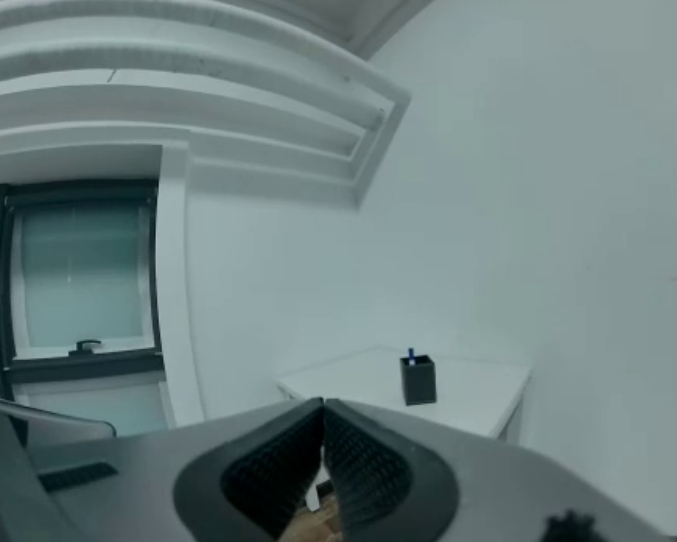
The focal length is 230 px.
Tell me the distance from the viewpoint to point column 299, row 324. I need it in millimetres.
Close to 1079 millimetres.

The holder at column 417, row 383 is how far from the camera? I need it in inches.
I'd say 23.6 inches.

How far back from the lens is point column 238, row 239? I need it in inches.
Somewhere near 38.4 inches.

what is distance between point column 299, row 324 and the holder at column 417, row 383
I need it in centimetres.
About 63.1 centimetres.

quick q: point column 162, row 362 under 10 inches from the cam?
No

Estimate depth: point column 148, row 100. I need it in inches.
Approximately 29.3 inches.

